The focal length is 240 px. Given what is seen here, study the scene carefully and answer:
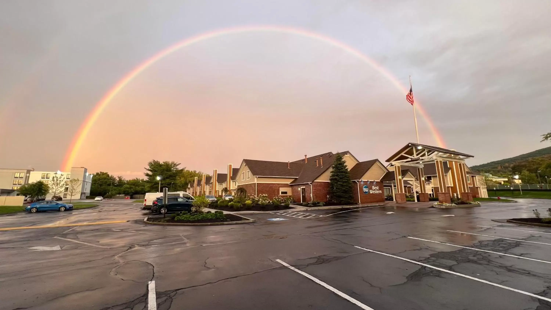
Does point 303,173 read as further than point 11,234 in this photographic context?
Yes

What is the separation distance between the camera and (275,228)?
13.7 metres

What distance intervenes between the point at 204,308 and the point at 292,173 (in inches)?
1495

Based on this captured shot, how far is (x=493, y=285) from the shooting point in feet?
16.4

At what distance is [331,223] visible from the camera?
49.4 ft

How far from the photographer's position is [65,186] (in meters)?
78.0

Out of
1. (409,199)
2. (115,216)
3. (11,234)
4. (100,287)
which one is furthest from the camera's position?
(409,199)

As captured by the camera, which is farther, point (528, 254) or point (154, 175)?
point (154, 175)

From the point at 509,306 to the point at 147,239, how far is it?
11.9 meters

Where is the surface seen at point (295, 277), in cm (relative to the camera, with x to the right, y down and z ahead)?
(46, 287, 550)

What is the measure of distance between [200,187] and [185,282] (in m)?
75.5

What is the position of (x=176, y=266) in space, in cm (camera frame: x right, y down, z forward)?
(-273, 308, 648)

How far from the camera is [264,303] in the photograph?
4203 mm

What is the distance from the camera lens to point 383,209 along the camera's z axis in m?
25.2

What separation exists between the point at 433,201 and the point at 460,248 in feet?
102

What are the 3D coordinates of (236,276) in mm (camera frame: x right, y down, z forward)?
(-932, 2905, 5625)

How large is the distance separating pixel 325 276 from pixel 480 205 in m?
32.2

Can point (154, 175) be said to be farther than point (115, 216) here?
Yes

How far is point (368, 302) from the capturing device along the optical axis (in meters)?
4.24

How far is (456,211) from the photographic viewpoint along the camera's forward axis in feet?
70.5

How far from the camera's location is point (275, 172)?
39906 mm

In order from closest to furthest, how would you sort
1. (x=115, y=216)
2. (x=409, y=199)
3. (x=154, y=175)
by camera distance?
1. (x=115, y=216)
2. (x=409, y=199)
3. (x=154, y=175)

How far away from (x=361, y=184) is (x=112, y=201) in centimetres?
7336
